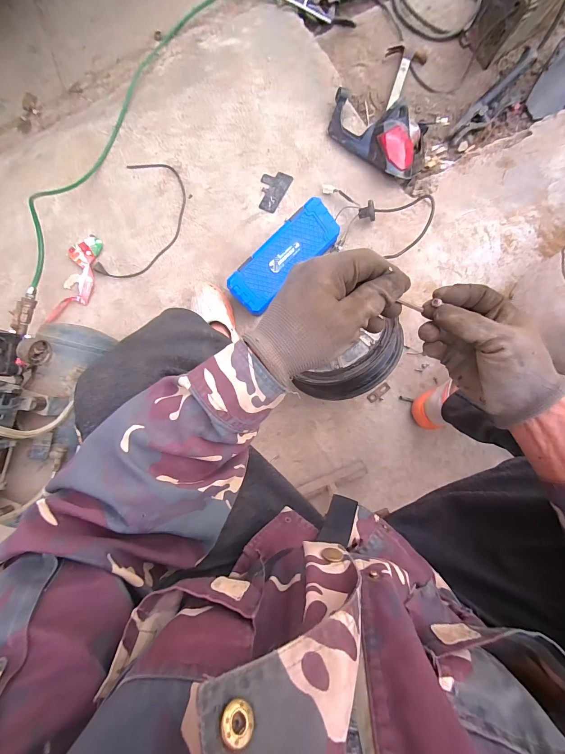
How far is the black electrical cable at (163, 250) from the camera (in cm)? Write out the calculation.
Opposite edges: (165, 163), (127, 279)
True size ~ 36.3 cm
Size in pixels = sqrt((165 - 127)**2 + (279 - 163)**2) = 122 px
Focal length ~ 310 px
Distance = focal length * true size / size in pixels = 310 * 36.3 / 122 = 92.2 cm
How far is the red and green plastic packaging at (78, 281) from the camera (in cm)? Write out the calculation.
Opposite edges: (83, 239), (56, 320)
True size ~ 25.2 cm
Size in pixels = sqrt((83 - 56)**2 + (320 - 239)**2) = 85 px
Distance = focal length * true size / size in pixels = 310 * 25.2 / 85 = 91.9 cm
